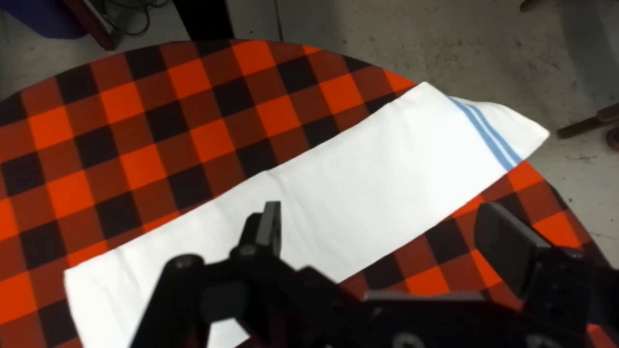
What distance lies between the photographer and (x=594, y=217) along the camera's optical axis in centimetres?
117.4

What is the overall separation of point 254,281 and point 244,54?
14.88 inches

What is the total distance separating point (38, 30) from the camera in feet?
3.851

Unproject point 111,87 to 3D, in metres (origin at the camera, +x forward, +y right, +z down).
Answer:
(0.415, -0.231, -0.101)

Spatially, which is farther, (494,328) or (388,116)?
(388,116)

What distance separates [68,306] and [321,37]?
3.691 feet

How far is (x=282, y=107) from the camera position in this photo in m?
0.419

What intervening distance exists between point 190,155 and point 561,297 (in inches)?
14.77

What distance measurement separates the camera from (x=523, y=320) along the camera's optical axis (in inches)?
3.08

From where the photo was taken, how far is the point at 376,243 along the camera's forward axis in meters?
0.388

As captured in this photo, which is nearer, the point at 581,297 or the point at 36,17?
the point at 581,297

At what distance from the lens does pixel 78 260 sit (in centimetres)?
37.5

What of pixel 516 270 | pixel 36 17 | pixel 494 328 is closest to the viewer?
pixel 494 328

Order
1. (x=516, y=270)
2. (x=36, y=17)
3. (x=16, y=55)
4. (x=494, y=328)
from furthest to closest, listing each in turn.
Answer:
(x=16, y=55), (x=36, y=17), (x=516, y=270), (x=494, y=328)

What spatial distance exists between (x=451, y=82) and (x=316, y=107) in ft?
3.253

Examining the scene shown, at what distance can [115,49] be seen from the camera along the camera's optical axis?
123.9cm

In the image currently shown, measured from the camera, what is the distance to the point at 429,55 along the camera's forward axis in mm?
1268

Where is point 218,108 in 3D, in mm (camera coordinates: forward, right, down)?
(415, -106, -78)

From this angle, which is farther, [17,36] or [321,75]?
[17,36]

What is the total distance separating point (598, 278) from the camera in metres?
0.112

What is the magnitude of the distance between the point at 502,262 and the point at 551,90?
4.655ft

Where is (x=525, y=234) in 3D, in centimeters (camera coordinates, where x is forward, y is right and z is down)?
(12.9, 7.8, 2.2)

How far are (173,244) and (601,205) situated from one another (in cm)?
138.1
